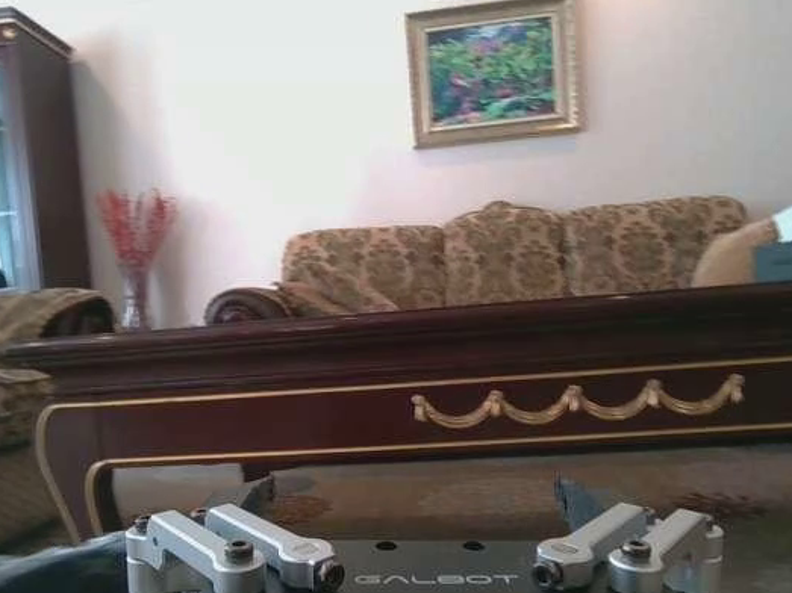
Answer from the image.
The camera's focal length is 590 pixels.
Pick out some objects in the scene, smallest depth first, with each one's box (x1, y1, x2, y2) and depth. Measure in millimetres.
beige cushion: [692, 218, 778, 287], 2175 mm
beige cushion: [565, 195, 745, 296], 2454 mm
floral sofa: [206, 195, 747, 324], 2574 mm
beige cushion: [444, 201, 566, 306], 2574 mm
beige cushion: [282, 225, 444, 310], 2623 mm
glass vase: [120, 265, 151, 331], 2921 mm
red artificial flower: [97, 189, 176, 269], 2958 mm

